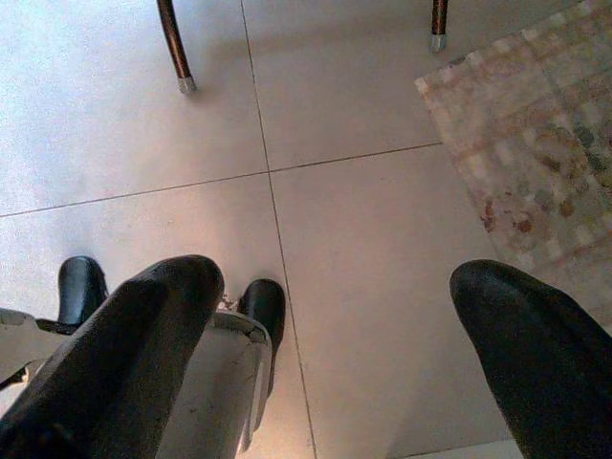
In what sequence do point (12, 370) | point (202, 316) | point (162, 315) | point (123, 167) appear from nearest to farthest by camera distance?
point (162, 315) → point (202, 316) → point (12, 370) → point (123, 167)

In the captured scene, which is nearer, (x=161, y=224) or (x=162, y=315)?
(x=162, y=315)

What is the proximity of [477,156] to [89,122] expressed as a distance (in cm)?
64.0

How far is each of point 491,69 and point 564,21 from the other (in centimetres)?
14.6

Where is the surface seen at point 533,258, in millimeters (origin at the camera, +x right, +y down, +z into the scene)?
(372, 49, 637)

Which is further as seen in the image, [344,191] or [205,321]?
[344,191]

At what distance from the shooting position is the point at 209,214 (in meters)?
0.62

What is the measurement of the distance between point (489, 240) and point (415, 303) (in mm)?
161

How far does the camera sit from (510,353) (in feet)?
0.26

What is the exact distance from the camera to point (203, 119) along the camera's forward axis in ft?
2.04

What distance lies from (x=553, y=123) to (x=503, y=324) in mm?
692

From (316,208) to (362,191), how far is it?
0.08 meters

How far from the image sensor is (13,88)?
24.61 inches

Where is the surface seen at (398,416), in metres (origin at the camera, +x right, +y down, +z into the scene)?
(0.147, 0.309, 0.634)

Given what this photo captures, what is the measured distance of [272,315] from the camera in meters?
0.59

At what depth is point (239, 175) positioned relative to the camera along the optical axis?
62.3 cm

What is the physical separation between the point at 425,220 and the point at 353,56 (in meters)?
0.29

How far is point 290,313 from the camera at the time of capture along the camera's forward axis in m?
0.62

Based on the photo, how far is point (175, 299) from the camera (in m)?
0.08

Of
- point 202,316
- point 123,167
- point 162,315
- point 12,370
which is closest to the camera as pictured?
point 162,315

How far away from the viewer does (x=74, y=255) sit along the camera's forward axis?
2.036ft

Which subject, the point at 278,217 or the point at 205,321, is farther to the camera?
the point at 278,217

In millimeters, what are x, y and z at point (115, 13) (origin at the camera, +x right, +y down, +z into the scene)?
(-317, -353, 624)
